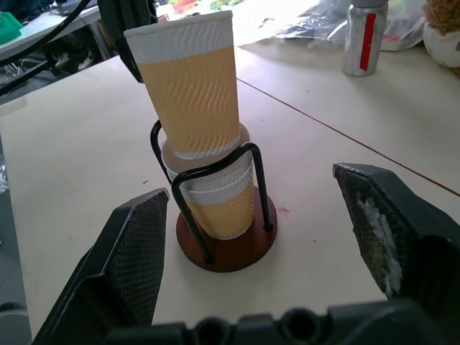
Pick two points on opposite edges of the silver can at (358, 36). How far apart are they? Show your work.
Actual size ≈ 5.1 cm
Opposite edges: (345, 35), (382, 39)
Apparent size = √((382 − 345)² + (39 − 35)²) = 37 px
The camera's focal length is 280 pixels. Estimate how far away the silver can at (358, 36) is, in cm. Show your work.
Depth = focal length × actual size ÷ apparent size = 280 × 5.1 ÷ 37 = 38.6 cm
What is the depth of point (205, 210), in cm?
22.6
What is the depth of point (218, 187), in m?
0.21
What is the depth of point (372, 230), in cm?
7.5
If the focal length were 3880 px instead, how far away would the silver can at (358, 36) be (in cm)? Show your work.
Depth = focal length × actual size ÷ apparent size = 3880 × 5.1 ÷ 37 = 534.8 cm
